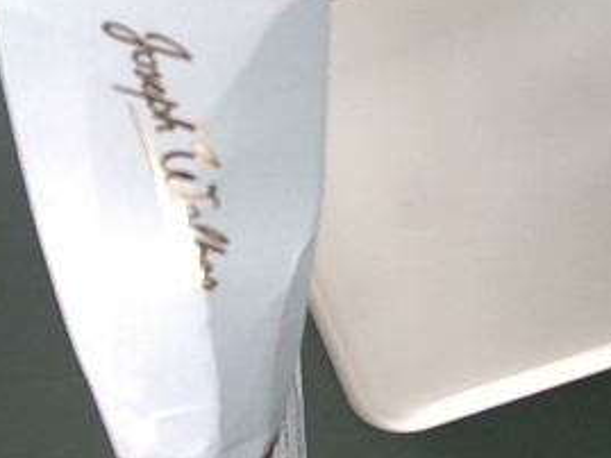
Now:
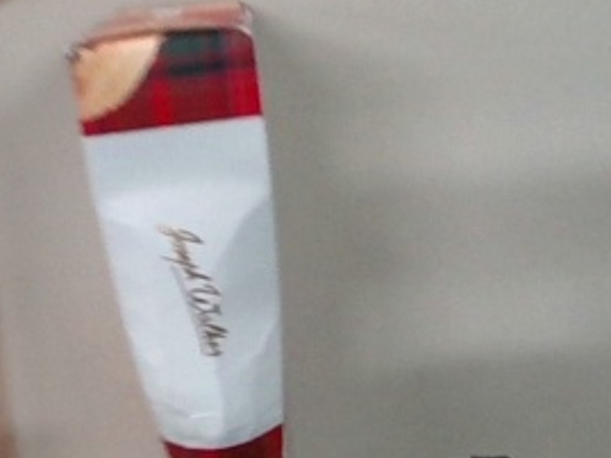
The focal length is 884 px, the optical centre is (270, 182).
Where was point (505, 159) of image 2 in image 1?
out of view
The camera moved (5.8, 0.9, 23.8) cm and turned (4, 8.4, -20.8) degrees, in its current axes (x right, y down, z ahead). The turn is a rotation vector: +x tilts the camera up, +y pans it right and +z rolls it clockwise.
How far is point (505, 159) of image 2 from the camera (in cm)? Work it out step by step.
Same point in image 1: out of view, so can't triangulate
Estimated depth: about 25.7 cm
